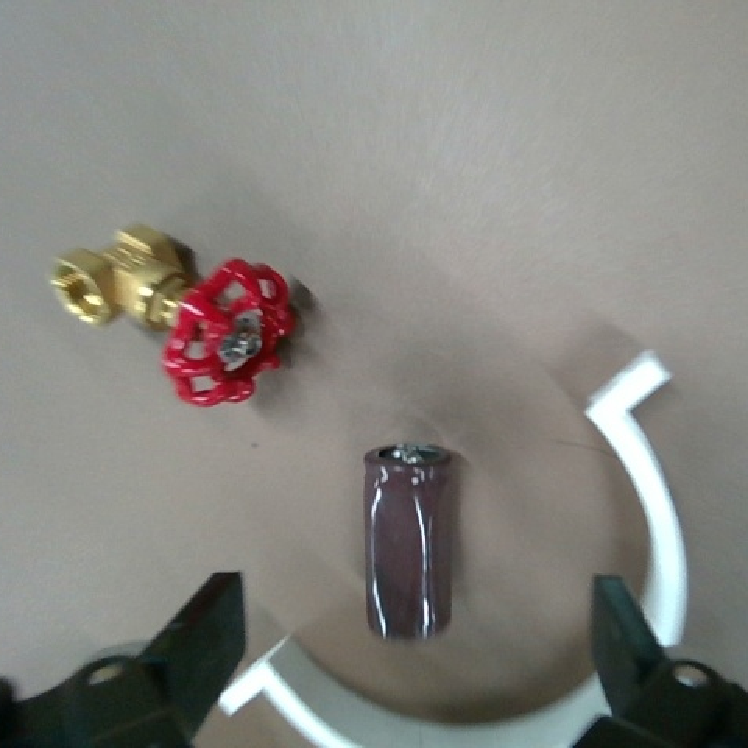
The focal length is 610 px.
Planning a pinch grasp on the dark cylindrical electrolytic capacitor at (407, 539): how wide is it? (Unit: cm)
The real-world width of the dark cylindrical electrolytic capacitor at (407, 539) is close to 3 cm.
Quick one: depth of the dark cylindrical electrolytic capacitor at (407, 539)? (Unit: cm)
The distance between the lens and the dark cylindrical electrolytic capacitor at (407, 539) is 20 cm.
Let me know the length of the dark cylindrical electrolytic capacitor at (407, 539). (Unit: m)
At its longest, the dark cylindrical electrolytic capacitor at (407, 539) measures roughly 0.07 m.
